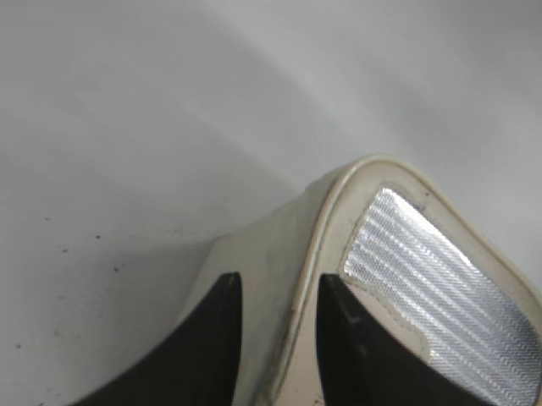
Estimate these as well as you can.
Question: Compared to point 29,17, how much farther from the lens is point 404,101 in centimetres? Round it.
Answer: 11 cm

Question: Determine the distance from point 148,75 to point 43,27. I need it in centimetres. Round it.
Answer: 8 cm

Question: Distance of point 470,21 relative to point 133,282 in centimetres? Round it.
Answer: 46 cm

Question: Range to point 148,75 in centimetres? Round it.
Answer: 32 cm

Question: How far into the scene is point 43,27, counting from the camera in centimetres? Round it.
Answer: 30 cm

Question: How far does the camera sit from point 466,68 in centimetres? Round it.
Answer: 46 cm

